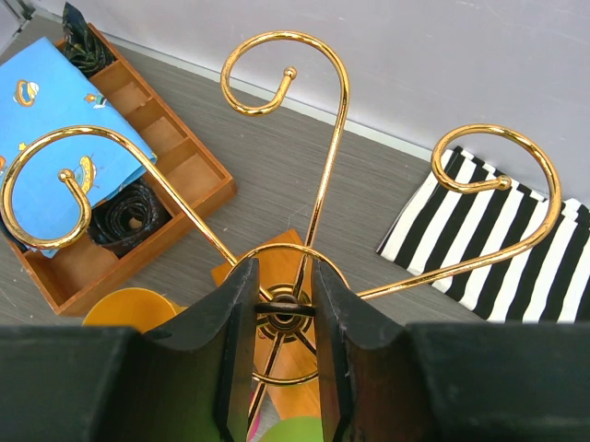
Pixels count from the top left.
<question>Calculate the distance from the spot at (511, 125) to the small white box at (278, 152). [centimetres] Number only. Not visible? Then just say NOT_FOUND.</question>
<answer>NOT_FOUND</answer>
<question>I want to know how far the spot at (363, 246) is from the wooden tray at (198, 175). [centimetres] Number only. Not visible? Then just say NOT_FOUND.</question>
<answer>24.8</answer>
